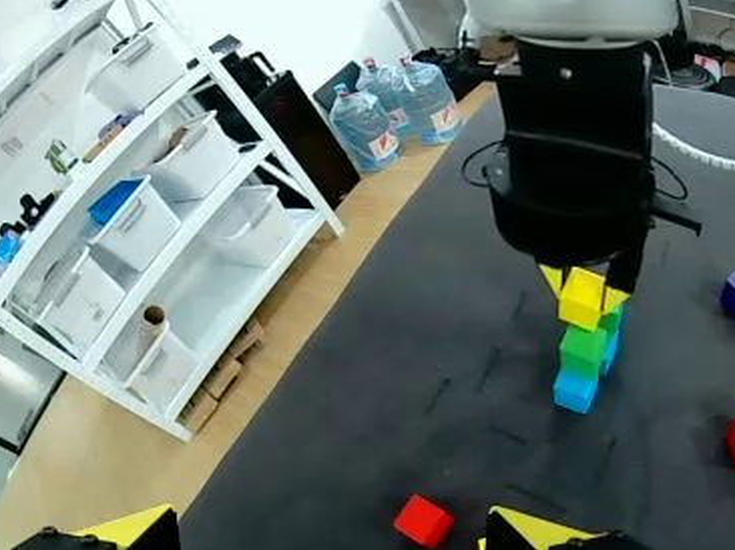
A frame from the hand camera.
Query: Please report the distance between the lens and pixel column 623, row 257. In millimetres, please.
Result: 225 mm.
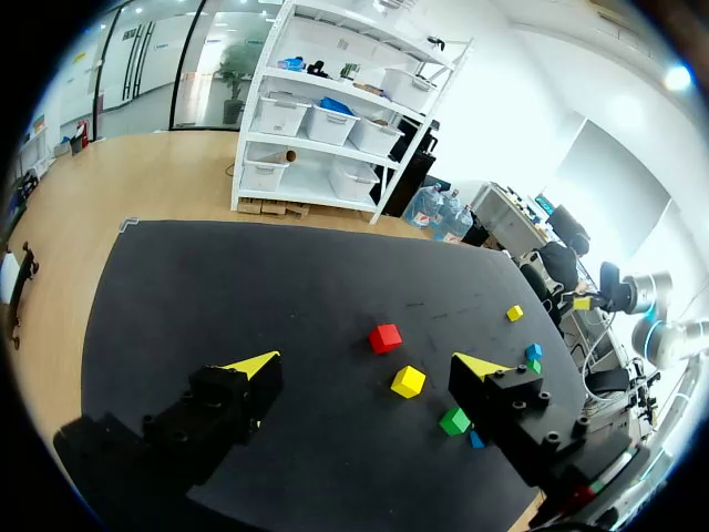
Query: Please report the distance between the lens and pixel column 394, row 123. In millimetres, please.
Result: 1628 mm.
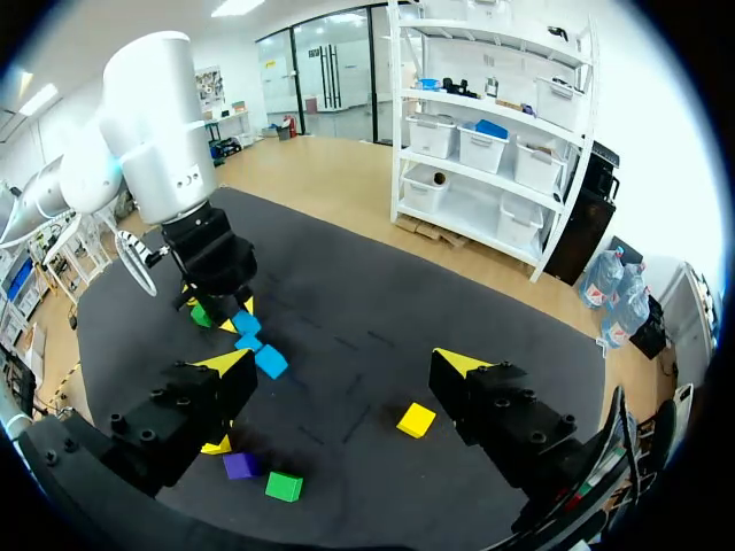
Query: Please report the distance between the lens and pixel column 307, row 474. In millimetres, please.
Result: 197 mm.
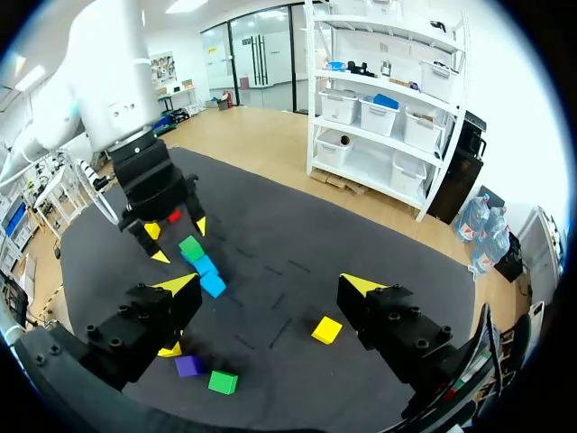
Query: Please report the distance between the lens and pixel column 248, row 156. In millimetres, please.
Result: 1968 mm.
